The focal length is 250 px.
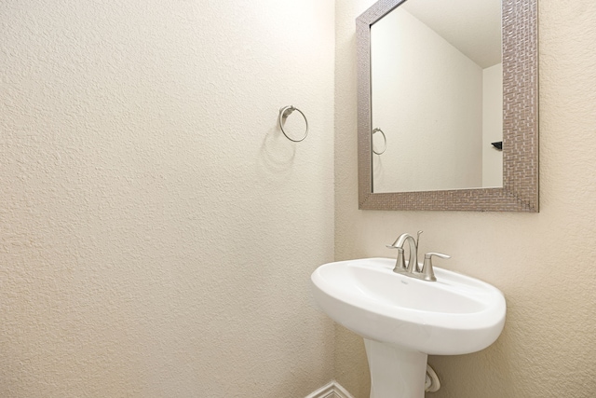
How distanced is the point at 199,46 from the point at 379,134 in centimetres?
77

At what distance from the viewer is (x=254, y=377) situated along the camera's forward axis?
1.02 metres

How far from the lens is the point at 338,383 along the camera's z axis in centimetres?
123

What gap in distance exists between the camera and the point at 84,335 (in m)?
0.71

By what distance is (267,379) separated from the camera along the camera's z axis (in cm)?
105

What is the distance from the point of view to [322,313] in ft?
4.04

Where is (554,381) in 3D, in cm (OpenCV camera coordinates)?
(66, 47, 65)

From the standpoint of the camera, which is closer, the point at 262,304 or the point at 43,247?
the point at 43,247

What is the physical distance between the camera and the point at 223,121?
3.10 ft

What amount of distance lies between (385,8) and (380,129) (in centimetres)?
48

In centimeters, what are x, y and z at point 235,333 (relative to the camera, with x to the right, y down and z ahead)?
(-24, 51, 97)

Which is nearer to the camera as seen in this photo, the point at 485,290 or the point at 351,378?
the point at 485,290

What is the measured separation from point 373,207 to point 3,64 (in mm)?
1187

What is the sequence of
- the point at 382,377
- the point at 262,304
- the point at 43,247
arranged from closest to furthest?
the point at 43,247, the point at 382,377, the point at 262,304

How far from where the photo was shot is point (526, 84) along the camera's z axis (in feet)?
2.24

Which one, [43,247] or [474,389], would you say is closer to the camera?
[43,247]

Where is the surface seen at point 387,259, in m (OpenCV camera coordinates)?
(0.35, 0.24, 1.00)

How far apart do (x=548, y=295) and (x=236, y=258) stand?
0.95m

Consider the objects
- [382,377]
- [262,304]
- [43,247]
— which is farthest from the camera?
[262,304]

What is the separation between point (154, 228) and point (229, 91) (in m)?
0.56

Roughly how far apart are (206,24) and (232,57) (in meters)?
0.13

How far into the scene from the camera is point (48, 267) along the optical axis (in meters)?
0.66

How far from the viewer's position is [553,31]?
0.65m
